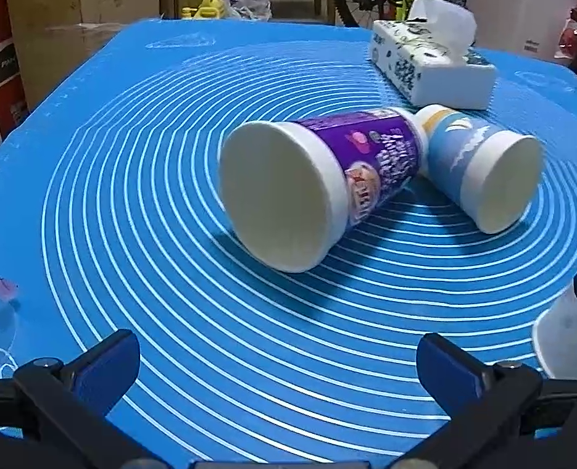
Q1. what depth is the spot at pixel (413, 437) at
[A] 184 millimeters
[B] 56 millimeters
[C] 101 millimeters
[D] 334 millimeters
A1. [A] 184 millimeters

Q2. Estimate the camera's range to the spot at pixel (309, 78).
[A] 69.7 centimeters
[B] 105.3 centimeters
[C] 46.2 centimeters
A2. [C] 46.2 centimeters

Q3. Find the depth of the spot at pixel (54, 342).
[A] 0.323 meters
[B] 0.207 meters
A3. [B] 0.207 meters

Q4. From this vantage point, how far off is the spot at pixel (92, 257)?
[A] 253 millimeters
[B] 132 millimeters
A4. [A] 253 millimeters

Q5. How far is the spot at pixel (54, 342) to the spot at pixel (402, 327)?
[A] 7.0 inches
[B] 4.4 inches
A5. [A] 7.0 inches

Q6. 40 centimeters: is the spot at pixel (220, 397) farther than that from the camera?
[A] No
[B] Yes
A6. [A] No

